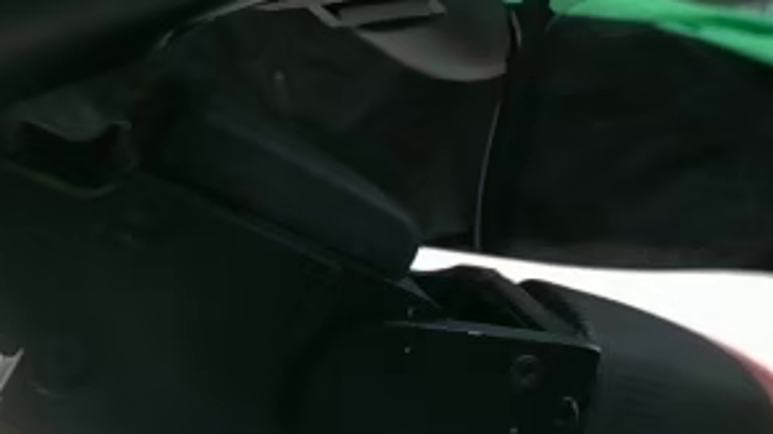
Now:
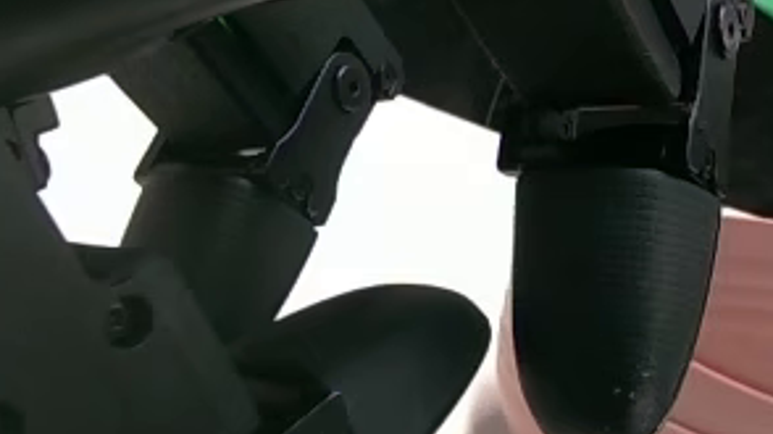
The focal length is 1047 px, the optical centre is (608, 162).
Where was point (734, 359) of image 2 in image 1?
out of view
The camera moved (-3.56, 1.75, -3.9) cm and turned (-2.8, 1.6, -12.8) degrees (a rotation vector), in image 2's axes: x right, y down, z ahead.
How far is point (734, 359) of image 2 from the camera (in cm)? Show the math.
In image 1: out of view, so can't triangulate
Depth ~ 26.6 cm
